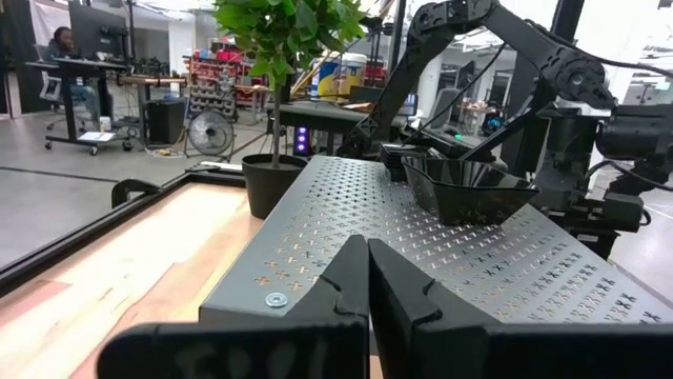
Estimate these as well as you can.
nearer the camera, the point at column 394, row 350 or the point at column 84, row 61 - the point at column 394, row 350
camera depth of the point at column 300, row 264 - 17.9 centimeters
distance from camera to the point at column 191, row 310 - 35.9 centimeters
